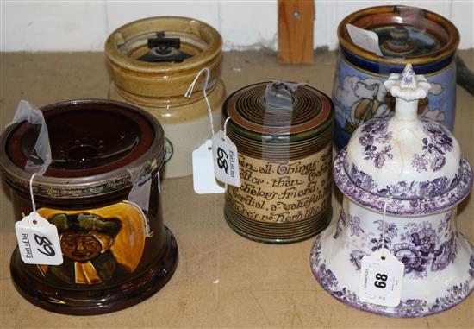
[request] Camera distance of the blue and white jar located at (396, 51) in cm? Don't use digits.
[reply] One hundred forty-eight centimetres
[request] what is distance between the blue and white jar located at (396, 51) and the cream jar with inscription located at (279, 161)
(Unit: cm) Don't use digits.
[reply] Twenty centimetres
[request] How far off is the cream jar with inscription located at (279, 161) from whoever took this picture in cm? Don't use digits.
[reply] One hundred thirty-eight centimetres
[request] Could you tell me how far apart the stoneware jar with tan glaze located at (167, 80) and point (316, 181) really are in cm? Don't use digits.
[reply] Twenty centimetres
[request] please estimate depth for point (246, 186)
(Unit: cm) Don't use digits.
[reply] One hundred forty-one centimetres
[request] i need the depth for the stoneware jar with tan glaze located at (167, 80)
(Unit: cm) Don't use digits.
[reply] One hundred forty-seven centimetres
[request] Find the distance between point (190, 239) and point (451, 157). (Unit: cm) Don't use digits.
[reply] Thirty-one centimetres
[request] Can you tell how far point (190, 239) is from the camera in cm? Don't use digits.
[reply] One hundred forty-five centimetres
